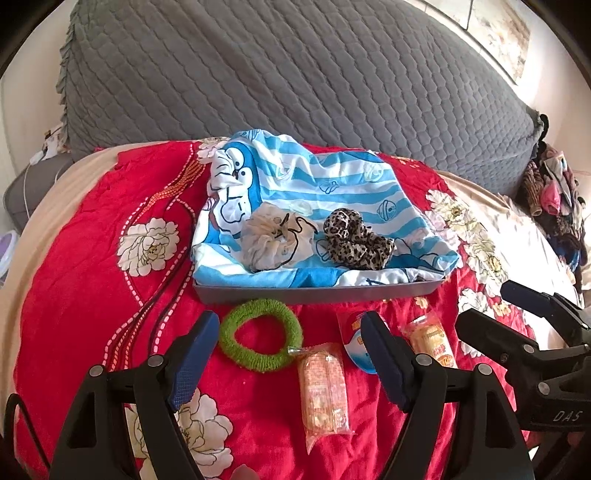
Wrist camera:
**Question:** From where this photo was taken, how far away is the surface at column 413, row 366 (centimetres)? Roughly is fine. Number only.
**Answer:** 7

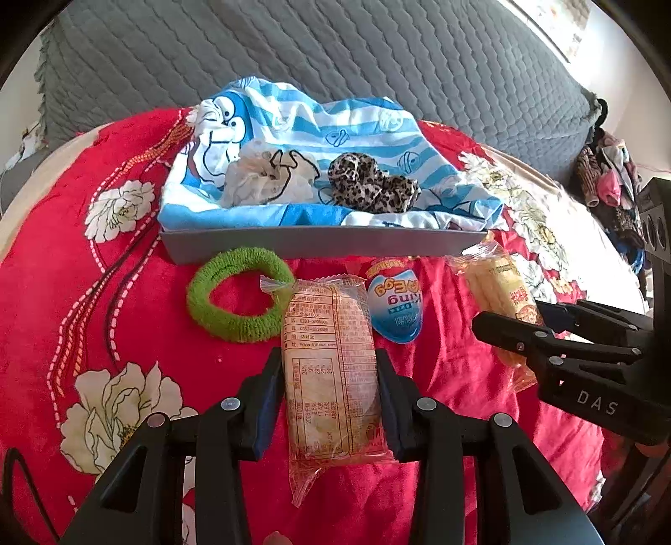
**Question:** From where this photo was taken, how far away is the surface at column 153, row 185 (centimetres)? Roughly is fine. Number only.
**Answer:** 22

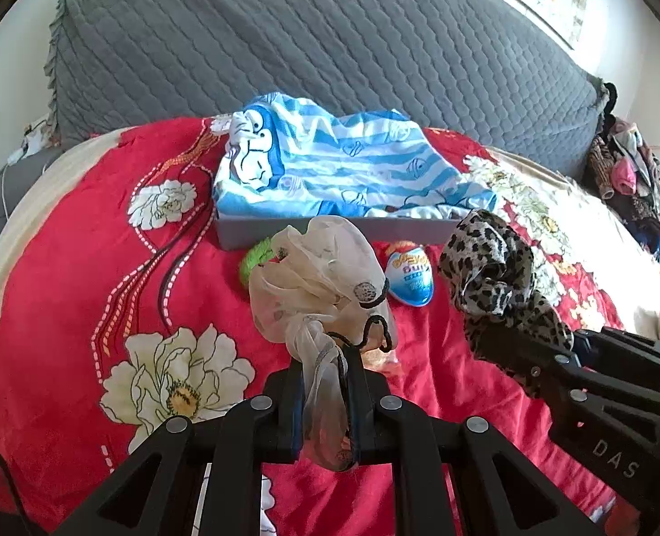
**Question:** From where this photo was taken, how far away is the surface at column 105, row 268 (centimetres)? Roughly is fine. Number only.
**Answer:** 22

